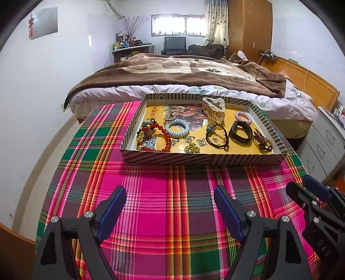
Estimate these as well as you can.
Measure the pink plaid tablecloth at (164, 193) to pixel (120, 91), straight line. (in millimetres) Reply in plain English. The distance of the pink plaid tablecloth at (164, 193) from pixel (120, 91) is about 611 millimetres.
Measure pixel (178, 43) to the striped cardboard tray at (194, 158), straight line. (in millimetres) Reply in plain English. The distance of pixel (178, 43) from the striped cardboard tray at (194, 158) is about 2744 millimetres.
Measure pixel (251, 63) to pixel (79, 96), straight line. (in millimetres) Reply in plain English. The distance of pixel (251, 63) from pixel (79, 96) is about 1926 millimetres.
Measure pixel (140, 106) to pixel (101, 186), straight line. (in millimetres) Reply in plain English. The distance of pixel (140, 106) from pixel (101, 186) is about 209 millimetres.
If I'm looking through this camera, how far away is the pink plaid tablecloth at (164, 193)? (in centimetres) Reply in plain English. The distance from the camera to the pink plaid tablecloth at (164, 193) is 18.8 centimetres.
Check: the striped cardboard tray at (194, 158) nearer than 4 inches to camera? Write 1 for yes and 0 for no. 0
